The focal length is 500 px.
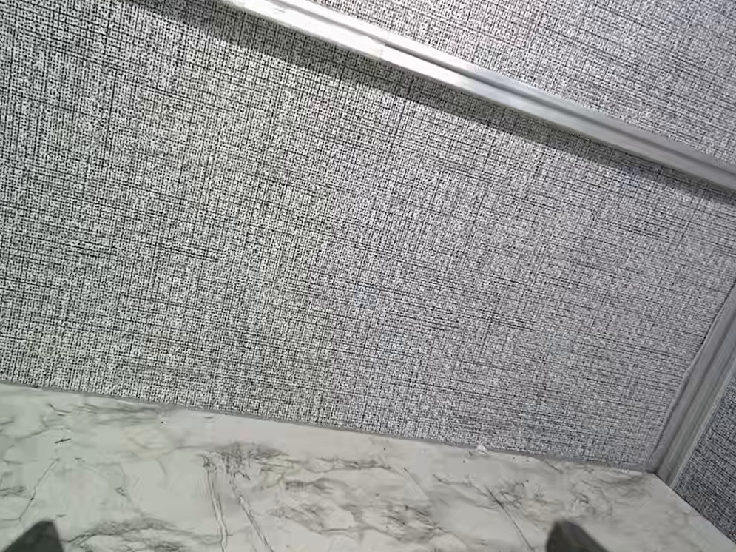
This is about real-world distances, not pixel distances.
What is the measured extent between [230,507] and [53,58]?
494mm

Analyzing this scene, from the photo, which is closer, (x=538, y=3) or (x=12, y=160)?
(x=12, y=160)

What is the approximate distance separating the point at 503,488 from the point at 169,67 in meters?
0.667

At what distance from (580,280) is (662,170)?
0.191 metres

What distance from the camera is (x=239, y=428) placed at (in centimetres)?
61.6

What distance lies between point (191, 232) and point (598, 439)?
76.1 cm

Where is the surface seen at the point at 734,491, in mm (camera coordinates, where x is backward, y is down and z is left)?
(-884, 317, -568)

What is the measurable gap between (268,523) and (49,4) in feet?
1.848

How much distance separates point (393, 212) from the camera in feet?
2.282

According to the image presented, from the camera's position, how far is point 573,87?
28.31 inches

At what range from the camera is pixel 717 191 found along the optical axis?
856 mm

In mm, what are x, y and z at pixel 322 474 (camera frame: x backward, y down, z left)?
(-600, 223, 59)

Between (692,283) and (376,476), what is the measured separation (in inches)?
24.50

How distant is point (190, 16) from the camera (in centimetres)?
53.6

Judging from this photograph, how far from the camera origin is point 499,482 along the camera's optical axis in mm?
725

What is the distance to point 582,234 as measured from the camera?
2.639ft

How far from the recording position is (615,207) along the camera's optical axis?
806 mm

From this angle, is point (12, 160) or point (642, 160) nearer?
point (12, 160)

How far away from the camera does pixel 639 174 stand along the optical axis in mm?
800

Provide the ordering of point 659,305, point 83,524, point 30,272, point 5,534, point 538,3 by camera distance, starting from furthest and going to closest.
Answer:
point 659,305 > point 538,3 > point 30,272 > point 83,524 > point 5,534

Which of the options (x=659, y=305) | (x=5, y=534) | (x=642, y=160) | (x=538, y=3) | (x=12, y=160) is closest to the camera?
(x=5, y=534)

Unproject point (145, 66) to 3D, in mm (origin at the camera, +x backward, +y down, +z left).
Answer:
(-537, -227, 258)
